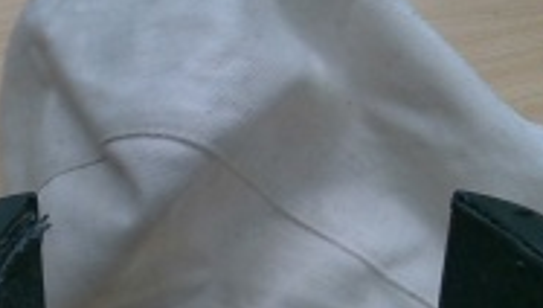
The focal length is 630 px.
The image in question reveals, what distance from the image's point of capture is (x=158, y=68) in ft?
0.523

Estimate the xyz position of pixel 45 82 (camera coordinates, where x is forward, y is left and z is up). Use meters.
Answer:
(0.188, 0.070, 0.022)

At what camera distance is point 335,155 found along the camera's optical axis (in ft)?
0.663

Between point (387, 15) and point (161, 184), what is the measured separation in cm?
8.3

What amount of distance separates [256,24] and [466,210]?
0.087 metres

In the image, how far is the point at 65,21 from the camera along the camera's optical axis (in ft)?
0.600

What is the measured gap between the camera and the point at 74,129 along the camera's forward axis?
17.3 centimetres

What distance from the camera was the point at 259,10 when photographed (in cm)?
16.9

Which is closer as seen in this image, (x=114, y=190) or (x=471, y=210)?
(x=471, y=210)

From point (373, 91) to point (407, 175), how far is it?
0.029 m

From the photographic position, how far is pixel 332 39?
0.187 m

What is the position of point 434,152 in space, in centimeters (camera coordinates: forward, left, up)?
(19.9, -4.8, 0.0)

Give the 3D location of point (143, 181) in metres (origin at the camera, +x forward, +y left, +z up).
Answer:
(0.150, 0.031, -0.007)

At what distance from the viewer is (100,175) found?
16.2cm

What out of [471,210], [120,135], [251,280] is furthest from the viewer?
[251,280]

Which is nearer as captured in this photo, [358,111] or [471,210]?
[471,210]

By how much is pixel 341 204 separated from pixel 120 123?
81 mm

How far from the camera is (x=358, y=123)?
20.1 cm

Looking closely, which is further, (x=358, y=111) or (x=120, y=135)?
(x=358, y=111)

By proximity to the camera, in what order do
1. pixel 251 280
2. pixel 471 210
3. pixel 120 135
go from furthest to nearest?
1. pixel 251 280
2. pixel 120 135
3. pixel 471 210

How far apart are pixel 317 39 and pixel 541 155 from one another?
0.250 ft

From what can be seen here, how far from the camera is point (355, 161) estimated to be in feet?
0.671

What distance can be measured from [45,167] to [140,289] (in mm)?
46
